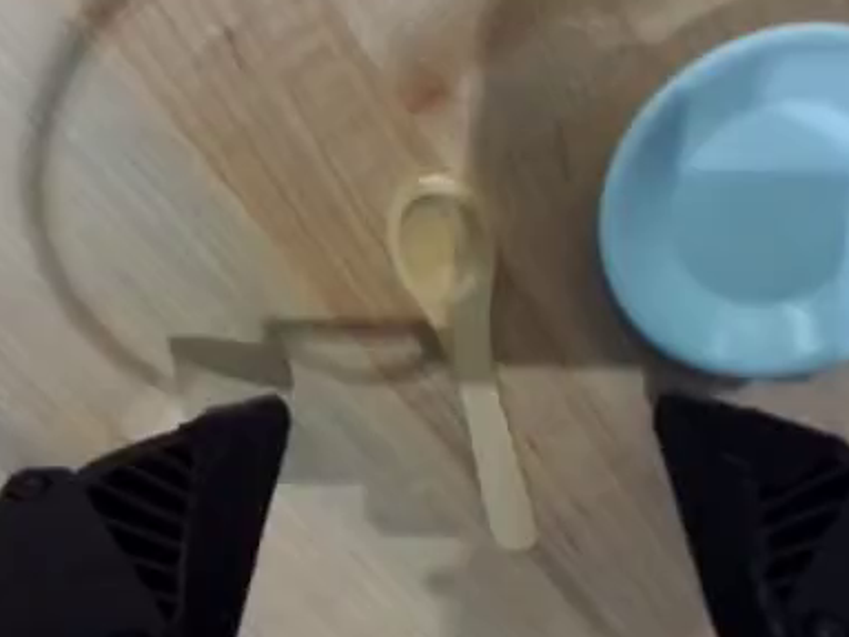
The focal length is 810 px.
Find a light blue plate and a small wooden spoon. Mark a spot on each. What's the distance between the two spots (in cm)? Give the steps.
Light blue plate: pixel (792, 194), depth ~ 18.1 cm
Small wooden spoon: pixel (442, 249), depth ~ 19.5 cm
Gap in the image plane ~ 7.9 cm
Depth gap = 19.5 - 18.1 = 1.4 cm
Total distance = sqrt(gap in the image plane**2 + depth gap**2) = sqrt(7.9**2 + 1.4**2) = 8.0 cm
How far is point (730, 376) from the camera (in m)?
0.208
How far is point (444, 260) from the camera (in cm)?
19.6
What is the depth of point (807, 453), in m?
0.152
